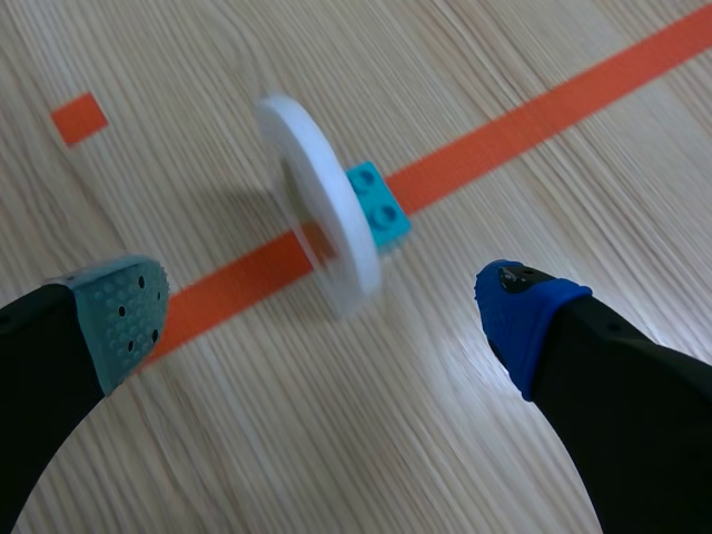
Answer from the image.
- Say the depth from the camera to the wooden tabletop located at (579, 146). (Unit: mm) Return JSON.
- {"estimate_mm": 203}
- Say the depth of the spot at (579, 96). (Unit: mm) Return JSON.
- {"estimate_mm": 210}
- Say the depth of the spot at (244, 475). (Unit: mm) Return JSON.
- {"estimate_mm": 162}
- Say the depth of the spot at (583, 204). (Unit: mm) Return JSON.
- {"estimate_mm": 195}
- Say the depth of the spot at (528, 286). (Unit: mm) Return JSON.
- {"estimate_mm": 96}
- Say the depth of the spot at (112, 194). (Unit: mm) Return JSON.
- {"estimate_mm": 187}
